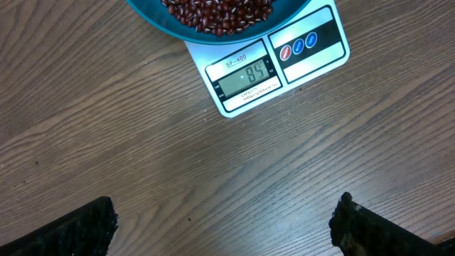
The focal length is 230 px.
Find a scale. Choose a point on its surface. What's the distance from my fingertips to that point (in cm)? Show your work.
Where the fingertips would meet: pixel (226, 210), depth ≈ 9.5 cm
Scale: pixel (252, 70), depth ≈ 24.7 cm
Ahead = object depth - fingertip depth = 24.7 - 9.5 = 15.2 cm
Right of the fingertips ≈ 2.6 cm
Down from the fingertips ≈ -9.6 cm
Total distance = √(ahead² + right² + down²) = √(15.2² + 2.6² + (-9.6)²) = 18.2 cm
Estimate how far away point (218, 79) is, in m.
0.25
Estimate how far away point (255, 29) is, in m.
0.20
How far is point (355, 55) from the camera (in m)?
0.26
